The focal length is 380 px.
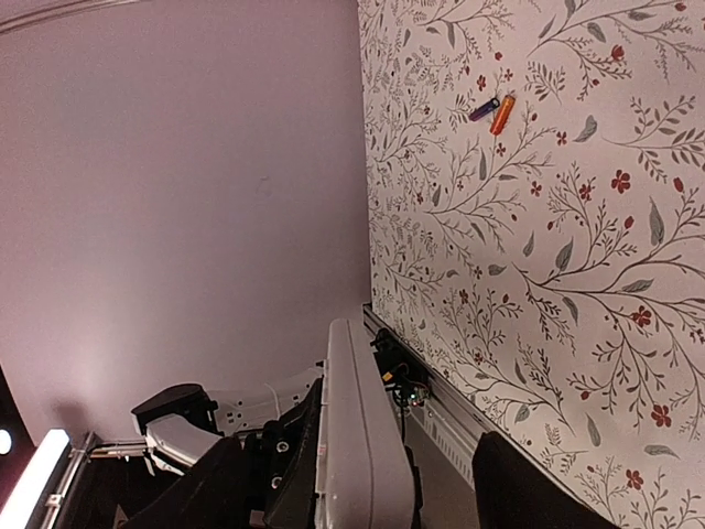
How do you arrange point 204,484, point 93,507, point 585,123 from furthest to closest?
point 93,507
point 585,123
point 204,484

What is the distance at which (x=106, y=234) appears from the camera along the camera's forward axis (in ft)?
2.154

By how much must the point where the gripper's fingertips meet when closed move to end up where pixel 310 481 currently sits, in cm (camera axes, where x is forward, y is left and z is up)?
(4.4, 1.9, -3.8)

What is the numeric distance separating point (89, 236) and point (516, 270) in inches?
30.26

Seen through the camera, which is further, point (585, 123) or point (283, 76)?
point (283, 76)

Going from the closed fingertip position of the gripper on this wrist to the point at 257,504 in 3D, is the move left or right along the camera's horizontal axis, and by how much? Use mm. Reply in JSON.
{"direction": "left", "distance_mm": 51}

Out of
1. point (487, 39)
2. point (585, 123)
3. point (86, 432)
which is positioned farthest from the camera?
point (86, 432)

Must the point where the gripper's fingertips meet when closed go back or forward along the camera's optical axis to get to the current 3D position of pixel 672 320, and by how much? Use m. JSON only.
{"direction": "forward", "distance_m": 0.090}

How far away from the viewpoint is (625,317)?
0.223m

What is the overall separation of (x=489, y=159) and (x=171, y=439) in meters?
0.458

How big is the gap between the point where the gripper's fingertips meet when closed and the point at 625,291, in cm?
23.5

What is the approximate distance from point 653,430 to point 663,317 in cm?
8.4

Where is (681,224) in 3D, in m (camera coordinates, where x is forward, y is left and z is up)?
(0.172, -0.204, 0.024)

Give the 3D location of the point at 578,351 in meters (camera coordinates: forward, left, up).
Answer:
(0.271, -0.188, -0.073)

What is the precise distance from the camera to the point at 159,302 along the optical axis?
0.716m

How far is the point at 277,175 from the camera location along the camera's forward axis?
29.27 inches

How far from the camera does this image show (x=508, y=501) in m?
0.076

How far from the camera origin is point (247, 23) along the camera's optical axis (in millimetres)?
662

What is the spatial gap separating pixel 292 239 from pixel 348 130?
0.854 ft

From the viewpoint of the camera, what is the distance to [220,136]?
69.5cm

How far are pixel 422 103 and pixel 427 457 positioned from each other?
0.564 m

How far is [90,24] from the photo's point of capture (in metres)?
0.555

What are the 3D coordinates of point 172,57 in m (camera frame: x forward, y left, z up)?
(0.631, 0.372, 0.420)

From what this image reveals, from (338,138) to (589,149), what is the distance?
59.5 cm

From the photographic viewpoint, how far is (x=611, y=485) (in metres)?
0.222

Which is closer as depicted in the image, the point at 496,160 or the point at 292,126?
the point at 496,160

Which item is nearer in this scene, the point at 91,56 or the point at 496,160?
the point at 496,160
